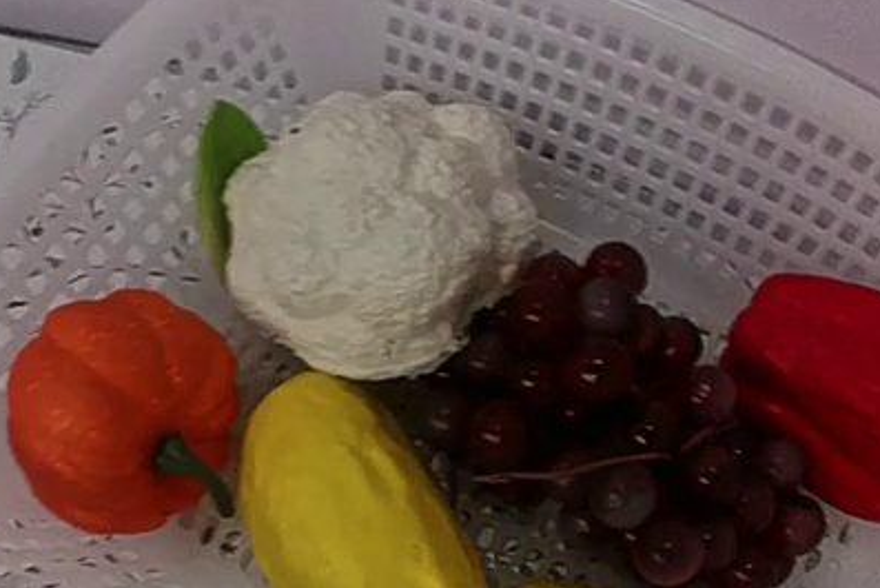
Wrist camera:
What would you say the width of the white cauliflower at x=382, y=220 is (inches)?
3.2
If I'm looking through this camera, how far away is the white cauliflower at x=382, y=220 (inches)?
8.2
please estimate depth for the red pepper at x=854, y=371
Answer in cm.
22.1
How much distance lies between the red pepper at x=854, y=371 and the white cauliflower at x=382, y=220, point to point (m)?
0.151
